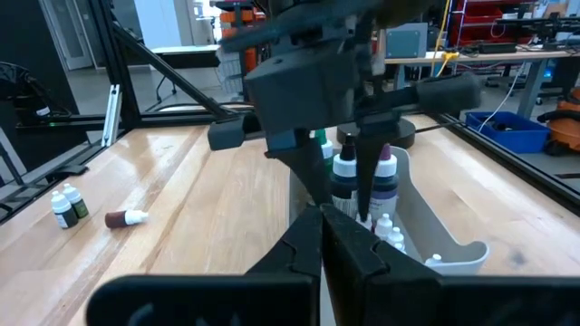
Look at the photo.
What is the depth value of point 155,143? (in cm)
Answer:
61.3 centimeters.
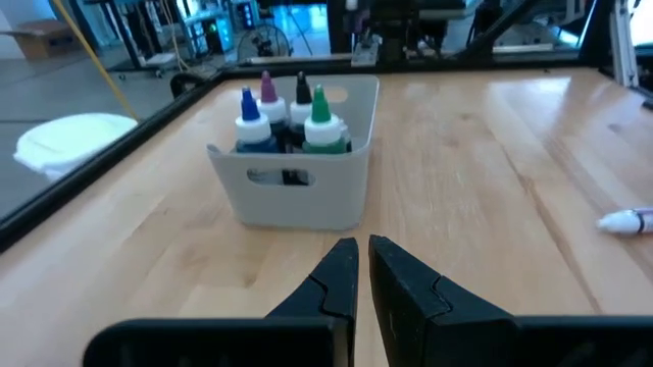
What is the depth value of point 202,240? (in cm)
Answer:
30.3 centimeters.
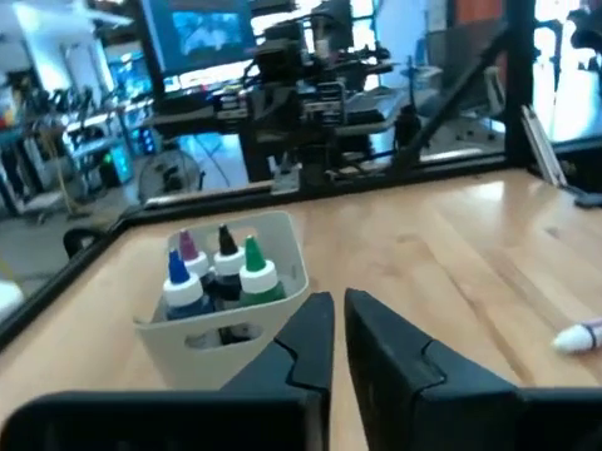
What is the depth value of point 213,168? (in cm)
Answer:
340.4 centimeters.
